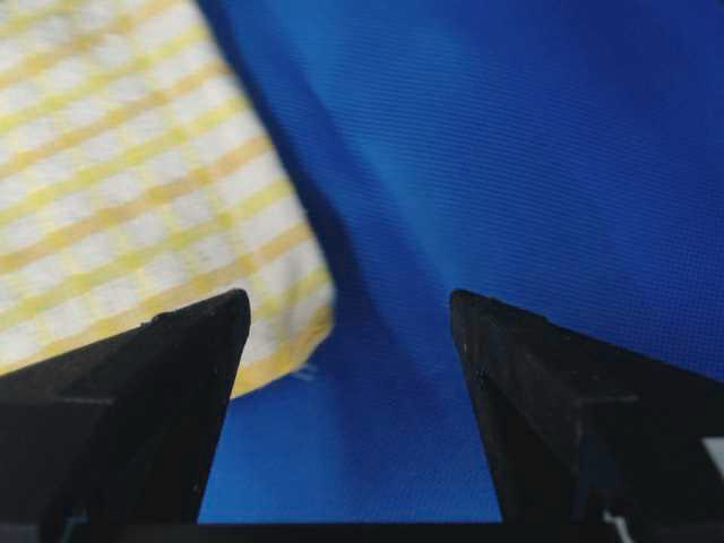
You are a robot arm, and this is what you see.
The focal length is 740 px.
I want to know how far the point at (255,291) is from the camera. Answer: 204 mm
I want to know how far the point at (384,198) is from the camera. Answer: 214 mm
I want to know how far the point at (600,224) is from the camera. Answer: 210 mm
I want to know how far the point at (448,470) is from the camera. Answer: 193 mm
I want to know how far the point at (292,404) is from the camera. Answer: 199 mm
I want to know how far the point at (697,156) is from the camera. Answer: 214 mm
distance from camera to the point at (430,100)? Answer: 223 mm
